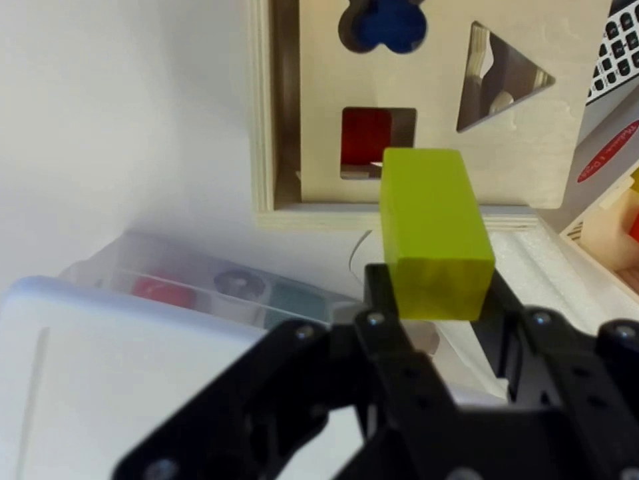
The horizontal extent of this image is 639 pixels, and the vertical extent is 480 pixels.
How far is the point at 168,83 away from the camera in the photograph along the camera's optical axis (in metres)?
0.346

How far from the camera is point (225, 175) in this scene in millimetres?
376

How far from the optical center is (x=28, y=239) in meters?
0.397

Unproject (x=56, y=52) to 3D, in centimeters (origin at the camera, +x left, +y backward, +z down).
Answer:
(17.6, -33.6, -12.6)

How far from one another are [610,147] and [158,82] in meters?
0.321

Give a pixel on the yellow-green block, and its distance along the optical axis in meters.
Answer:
(435,226), 0.153 meters

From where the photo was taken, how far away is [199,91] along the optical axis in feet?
1.142

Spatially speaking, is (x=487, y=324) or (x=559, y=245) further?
(x=559, y=245)

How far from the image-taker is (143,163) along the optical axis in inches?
14.62

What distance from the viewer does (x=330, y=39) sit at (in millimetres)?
208

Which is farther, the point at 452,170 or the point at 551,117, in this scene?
the point at 551,117

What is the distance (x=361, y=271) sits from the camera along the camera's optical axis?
0.415 metres

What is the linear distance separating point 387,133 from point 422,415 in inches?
6.79

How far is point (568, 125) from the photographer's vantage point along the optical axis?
0.745 ft

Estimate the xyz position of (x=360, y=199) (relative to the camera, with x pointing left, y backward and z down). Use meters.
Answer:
(-0.021, -0.245, -0.020)

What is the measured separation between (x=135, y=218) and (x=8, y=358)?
135 millimetres

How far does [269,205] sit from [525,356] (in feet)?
0.474

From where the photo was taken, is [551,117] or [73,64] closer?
[551,117]
